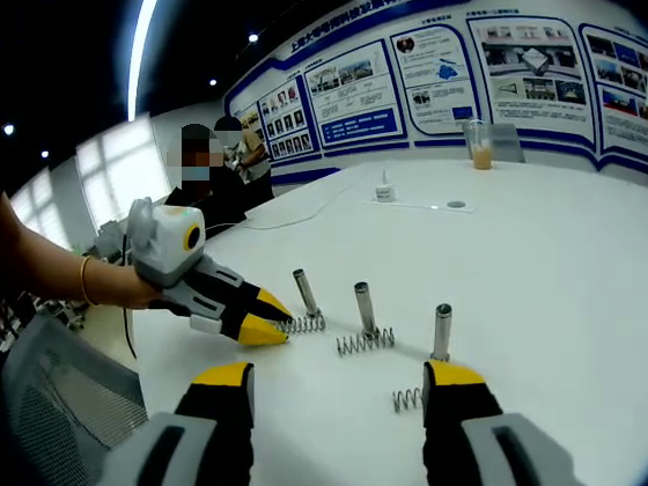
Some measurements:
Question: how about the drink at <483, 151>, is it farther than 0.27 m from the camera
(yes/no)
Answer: yes

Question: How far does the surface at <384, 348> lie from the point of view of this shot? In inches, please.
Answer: about 7.7 in

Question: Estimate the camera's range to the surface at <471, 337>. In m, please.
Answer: about 0.173 m

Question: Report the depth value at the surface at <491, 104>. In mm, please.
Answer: about 1387 mm

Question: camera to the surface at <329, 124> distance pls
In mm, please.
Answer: about 2694 mm

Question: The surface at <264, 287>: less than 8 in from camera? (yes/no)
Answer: no

